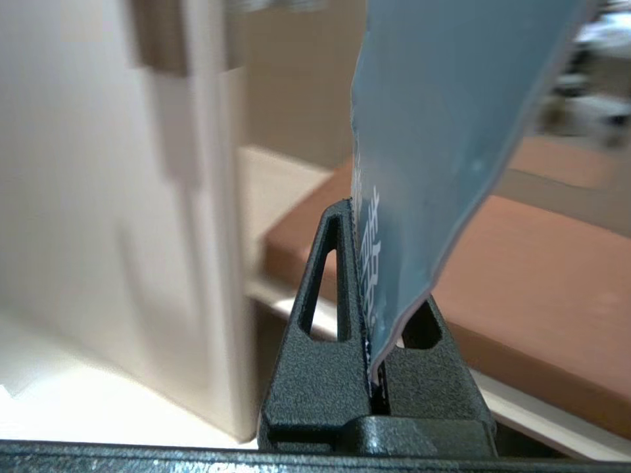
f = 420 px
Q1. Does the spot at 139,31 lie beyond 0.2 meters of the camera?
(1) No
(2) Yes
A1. (2)

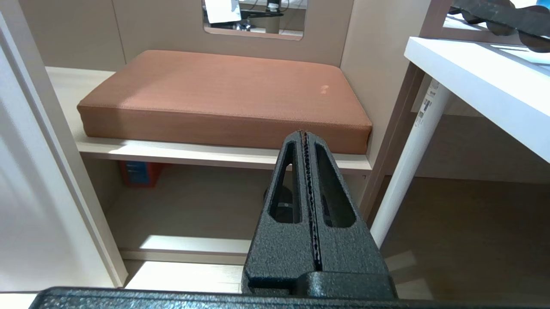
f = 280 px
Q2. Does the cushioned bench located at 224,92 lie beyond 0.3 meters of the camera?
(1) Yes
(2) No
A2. (1)

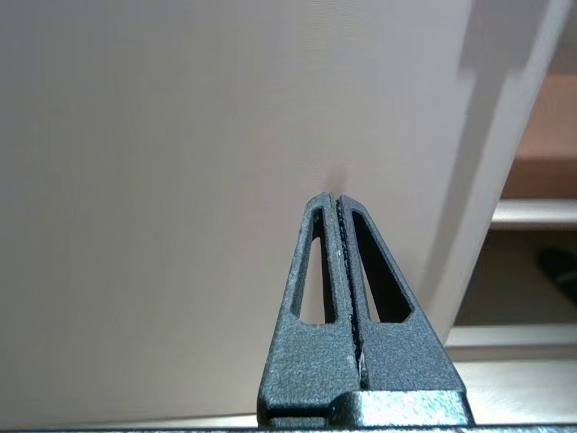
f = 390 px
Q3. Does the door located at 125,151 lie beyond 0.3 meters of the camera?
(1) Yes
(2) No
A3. (1)

